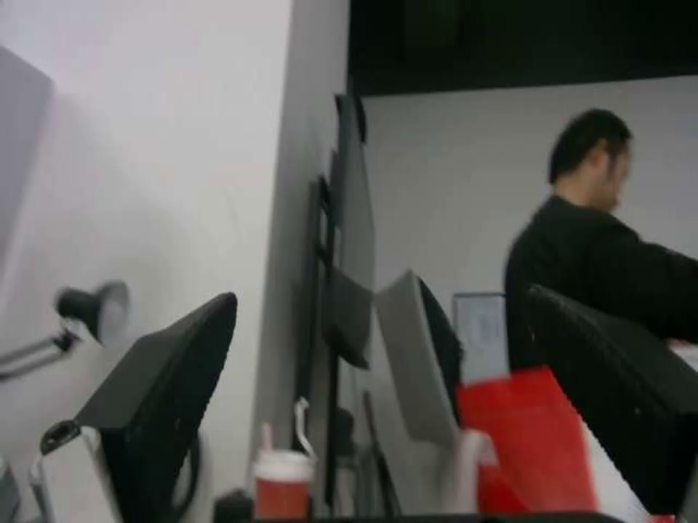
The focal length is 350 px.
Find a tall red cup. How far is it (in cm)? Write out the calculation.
Location: (282, 471)
Endpoints: (256, 484), (310, 484)
Span in pixels = 310 - 256 = 54 px
Real span ≈ 7.6 cm
Distance from the camera = focal length × real span / span in pixels = 350 × 7.6 / 54 = 49.3 cm
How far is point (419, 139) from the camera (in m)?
3.410
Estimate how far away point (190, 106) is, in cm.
113.8
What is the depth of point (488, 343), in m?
2.727
